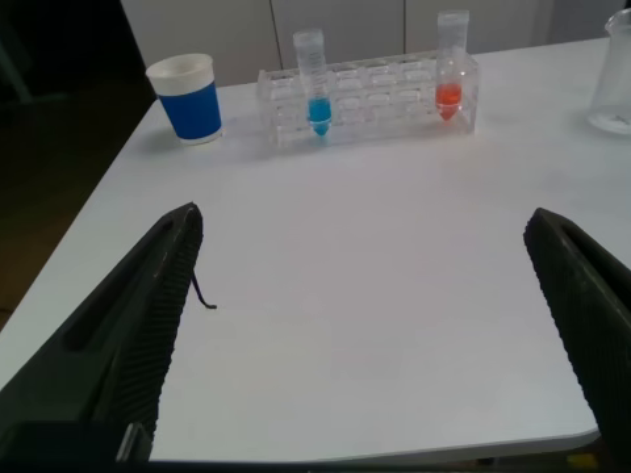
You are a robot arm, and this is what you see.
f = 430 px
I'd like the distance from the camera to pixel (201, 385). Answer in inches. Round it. About 11 in
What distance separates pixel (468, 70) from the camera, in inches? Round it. About 18 in
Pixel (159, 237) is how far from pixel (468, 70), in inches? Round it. About 17 in
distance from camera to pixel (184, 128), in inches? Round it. About 21 in
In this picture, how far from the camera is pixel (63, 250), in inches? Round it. About 16 in
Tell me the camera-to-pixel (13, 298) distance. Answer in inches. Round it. About 60 in
